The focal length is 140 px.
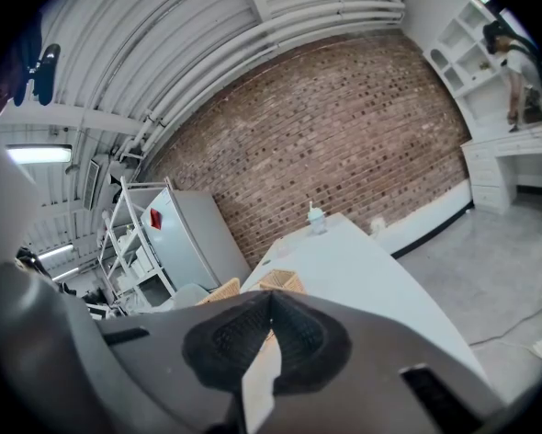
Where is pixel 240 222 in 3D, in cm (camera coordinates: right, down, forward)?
(-33.2, 5.4, 146.9)

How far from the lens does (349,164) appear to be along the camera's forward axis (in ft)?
3.669

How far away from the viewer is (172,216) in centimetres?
91.0

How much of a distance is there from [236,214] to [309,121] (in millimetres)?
1180

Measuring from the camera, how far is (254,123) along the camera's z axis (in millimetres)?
1251

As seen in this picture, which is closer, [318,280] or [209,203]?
[318,280]

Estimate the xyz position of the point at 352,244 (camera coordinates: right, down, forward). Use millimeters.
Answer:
(329, 109, 506)

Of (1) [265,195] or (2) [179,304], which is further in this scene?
(1) [265,195]

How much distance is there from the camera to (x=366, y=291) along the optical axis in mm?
263

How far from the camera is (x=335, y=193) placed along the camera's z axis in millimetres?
1195

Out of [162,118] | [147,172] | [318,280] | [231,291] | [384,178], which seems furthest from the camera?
[147,172]

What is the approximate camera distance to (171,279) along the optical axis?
3.427 feet

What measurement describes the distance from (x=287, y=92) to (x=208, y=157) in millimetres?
1080

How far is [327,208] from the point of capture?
4.053ft

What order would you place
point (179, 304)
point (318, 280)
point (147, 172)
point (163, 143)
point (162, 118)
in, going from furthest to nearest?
point (147, 172), point (163, 143), point (162, 118), point (179, 304), point (318, 280)

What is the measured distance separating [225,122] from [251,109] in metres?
0.314

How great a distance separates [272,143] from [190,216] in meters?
0.984

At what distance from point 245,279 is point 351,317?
138.5cm

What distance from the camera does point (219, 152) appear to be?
1.390 metres

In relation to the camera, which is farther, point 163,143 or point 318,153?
point 163,143

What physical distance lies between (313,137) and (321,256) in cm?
109.8

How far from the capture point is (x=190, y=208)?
3.449ft

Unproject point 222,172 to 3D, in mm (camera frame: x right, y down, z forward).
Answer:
(-521, -483, 1419)
